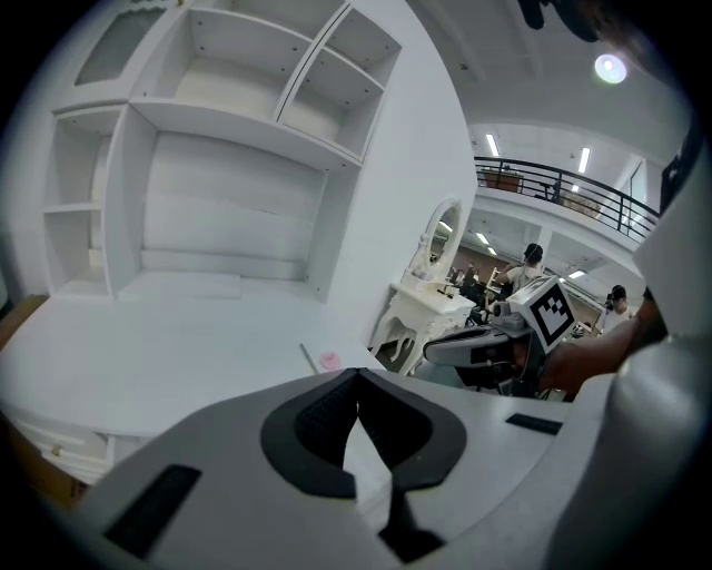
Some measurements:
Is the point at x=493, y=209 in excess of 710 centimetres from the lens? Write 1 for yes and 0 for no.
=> 0
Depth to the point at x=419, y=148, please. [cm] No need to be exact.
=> 87 centimetres
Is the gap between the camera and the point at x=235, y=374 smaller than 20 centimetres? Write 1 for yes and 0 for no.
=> 0
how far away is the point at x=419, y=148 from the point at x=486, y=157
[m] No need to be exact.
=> 3.86 metres
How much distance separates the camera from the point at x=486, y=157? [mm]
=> 2717 millimetres
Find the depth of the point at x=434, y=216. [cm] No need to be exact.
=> 124 centimetres
